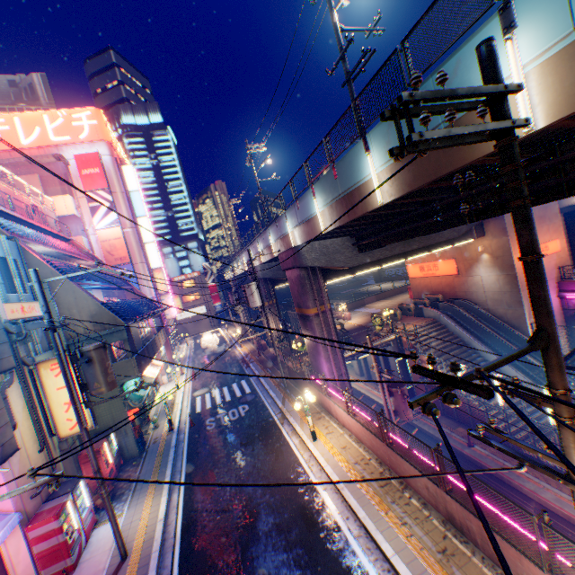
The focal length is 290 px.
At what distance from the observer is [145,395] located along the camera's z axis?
693 inches

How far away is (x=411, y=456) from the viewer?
935 cm

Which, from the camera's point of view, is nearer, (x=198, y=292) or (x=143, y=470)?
(x=143, y=470)

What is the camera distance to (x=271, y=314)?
32.0 m

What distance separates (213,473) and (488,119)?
16.2 metres

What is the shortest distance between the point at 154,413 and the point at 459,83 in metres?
25.3

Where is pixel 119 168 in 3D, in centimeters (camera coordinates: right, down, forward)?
(-2111, -1500, 3622)

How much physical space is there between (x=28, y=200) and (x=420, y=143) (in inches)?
1288

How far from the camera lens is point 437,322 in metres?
25.8

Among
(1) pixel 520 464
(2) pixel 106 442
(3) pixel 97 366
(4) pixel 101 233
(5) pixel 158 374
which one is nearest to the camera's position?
(1) pixel 520 464

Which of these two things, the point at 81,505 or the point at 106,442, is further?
the point at 106,442

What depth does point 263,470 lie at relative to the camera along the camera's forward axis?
12500 mm

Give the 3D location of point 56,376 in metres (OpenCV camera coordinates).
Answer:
(-9.60, 3.71, 11.93)

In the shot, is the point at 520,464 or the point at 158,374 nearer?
the point at 520,464

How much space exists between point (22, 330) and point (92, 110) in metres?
35.2

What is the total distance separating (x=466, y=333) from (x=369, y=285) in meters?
39.0

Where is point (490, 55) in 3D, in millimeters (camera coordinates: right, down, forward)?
(2488, -2840, 3516)

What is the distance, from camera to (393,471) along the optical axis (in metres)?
10.2

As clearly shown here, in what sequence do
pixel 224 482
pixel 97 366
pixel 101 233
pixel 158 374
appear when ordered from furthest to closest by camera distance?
pixel 101 233 → pixel 158 374 → pixel 224 482 → pixel 97 366

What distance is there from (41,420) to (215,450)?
772cm

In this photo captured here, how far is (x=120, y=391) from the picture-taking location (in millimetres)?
16078

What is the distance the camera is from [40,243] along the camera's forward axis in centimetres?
1848

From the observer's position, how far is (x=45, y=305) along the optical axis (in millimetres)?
9117
